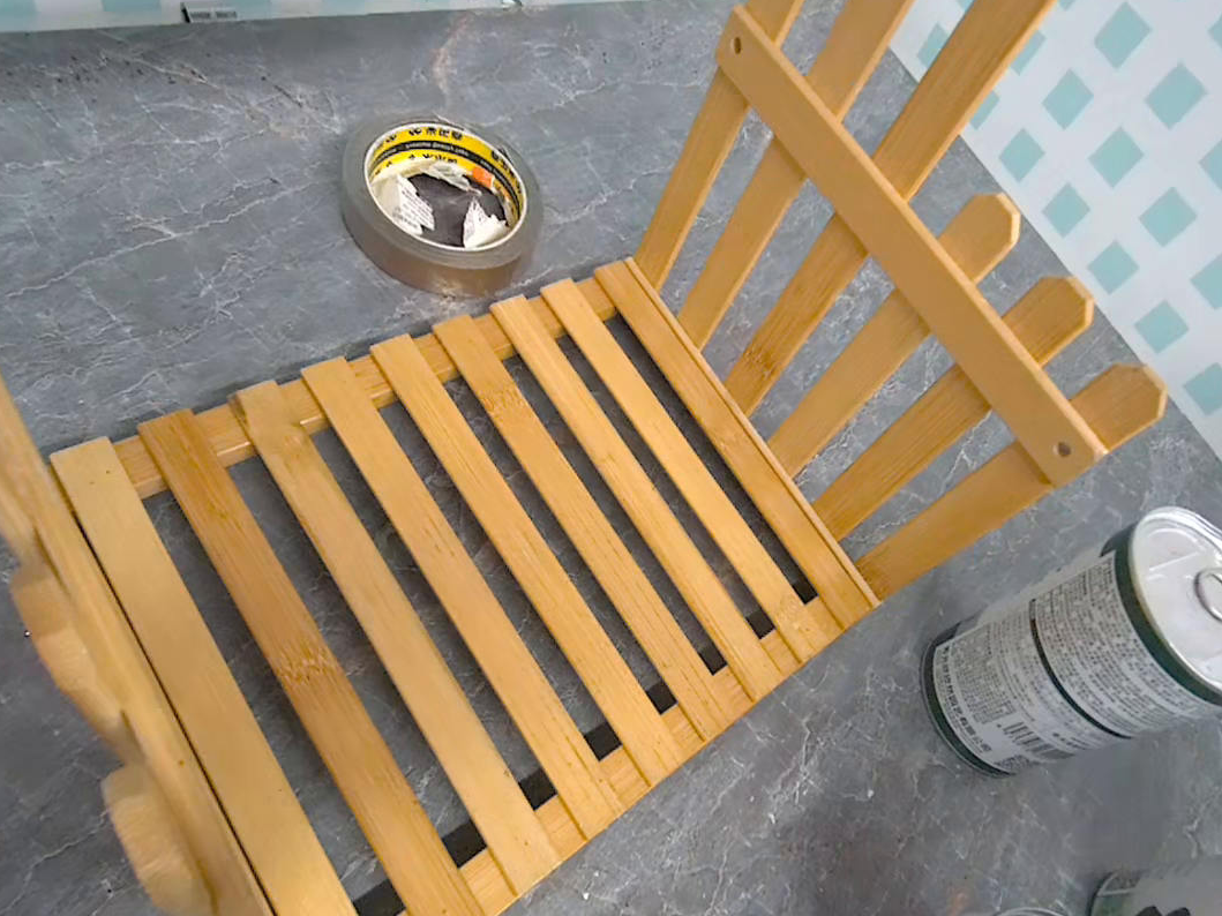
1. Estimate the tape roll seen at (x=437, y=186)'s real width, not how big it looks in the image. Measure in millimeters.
97 mm
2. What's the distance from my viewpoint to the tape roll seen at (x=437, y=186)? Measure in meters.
0.401 m
